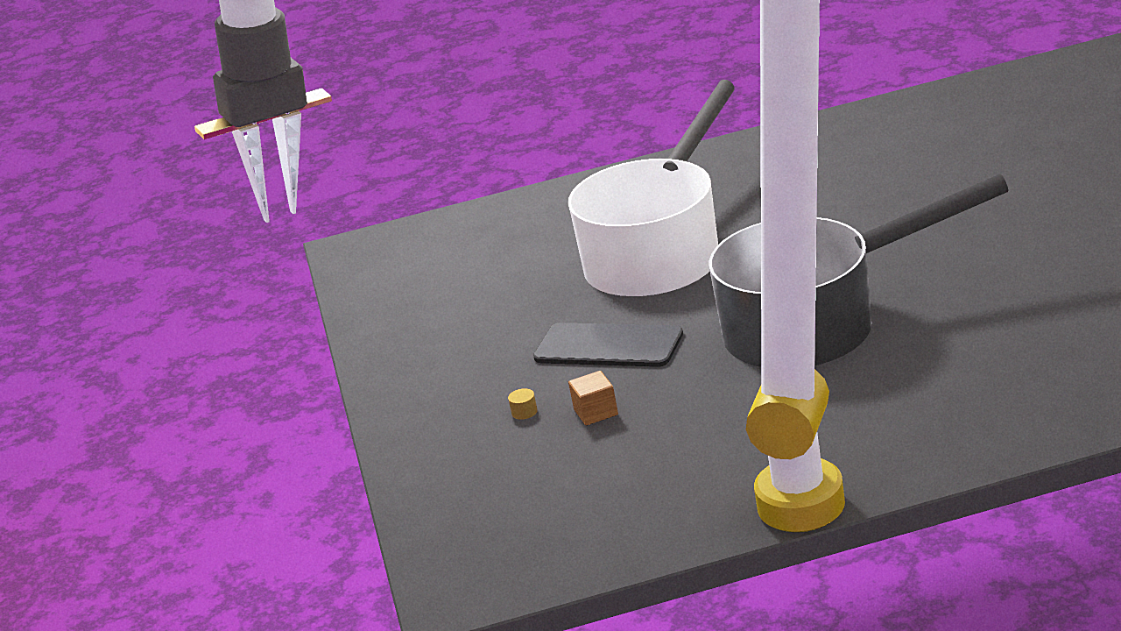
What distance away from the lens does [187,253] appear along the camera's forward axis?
446.9 cm

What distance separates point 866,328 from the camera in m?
2.166

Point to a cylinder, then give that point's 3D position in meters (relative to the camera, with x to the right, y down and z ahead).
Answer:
(522, 404), at (-0.041, 0.095, 2.137)

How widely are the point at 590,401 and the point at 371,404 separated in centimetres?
27.4

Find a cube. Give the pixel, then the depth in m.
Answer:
[593,398], 2.101 m

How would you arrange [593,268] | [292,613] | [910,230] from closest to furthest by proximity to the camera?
[910,230]
[593,268]
[292,613]

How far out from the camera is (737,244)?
223.0cm

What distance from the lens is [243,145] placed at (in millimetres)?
1868

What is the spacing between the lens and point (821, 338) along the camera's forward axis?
2123mm

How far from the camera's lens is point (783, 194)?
1.719 m

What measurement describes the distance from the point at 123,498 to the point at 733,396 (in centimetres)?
182.1

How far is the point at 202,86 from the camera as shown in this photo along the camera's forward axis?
534.6 cm

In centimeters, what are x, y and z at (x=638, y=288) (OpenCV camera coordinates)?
(9.0, -3.1, 233.0)

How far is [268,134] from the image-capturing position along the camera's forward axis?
4.981m

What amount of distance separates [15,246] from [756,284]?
9.284 feet

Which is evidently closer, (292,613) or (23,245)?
(292,613)

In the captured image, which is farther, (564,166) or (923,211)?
(564,166)

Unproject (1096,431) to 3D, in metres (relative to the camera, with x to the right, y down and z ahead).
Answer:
(0.522, 0.113, 1.946)

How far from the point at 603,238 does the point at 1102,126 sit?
2.216ft
